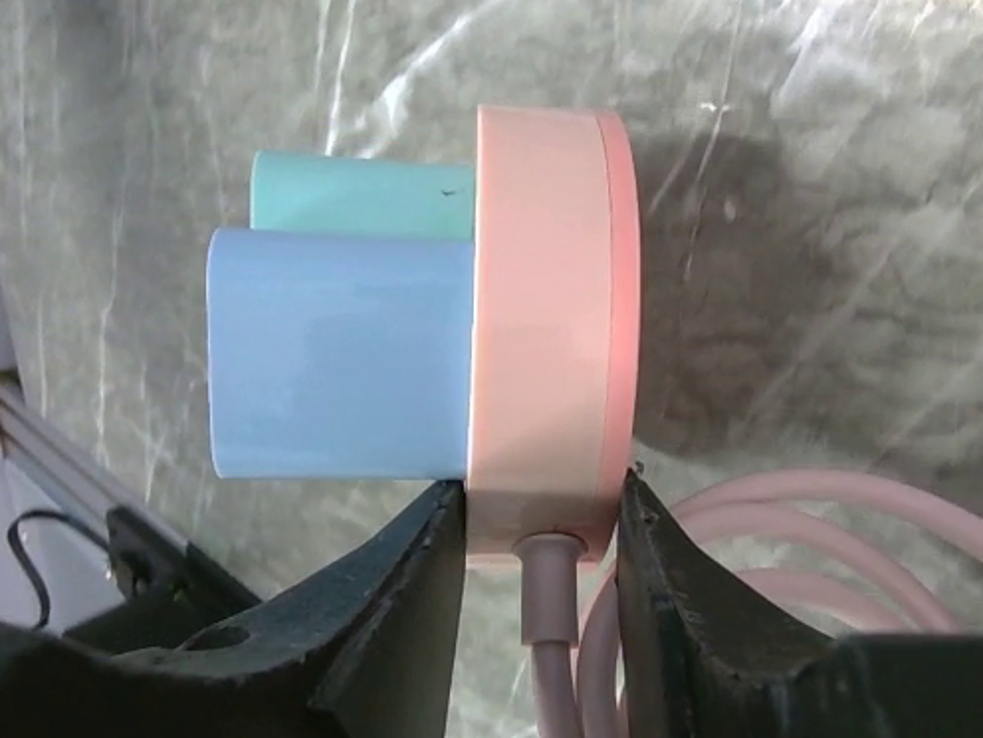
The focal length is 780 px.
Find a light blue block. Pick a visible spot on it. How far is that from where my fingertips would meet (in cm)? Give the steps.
Where the fingertips would meet: at (540, 495), depth ≈ 14.9 cm
Light blue block: at (339, 334), depth ≈ 12.7 cm
Ahead = object depth − fingertip depth = 12.7 − 14.9 = -2.2 cm
Right of the fingertips ≈ -3.2 cm
Down from the fingertips ≈ -2.9 cm
Total distance = √(ahead² + right² + down²) = √((-2.2)² + (-3.2)² + (-2.9)²) = 4.8 cm
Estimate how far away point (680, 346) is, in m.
0.21
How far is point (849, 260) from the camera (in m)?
0.17
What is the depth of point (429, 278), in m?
0.13
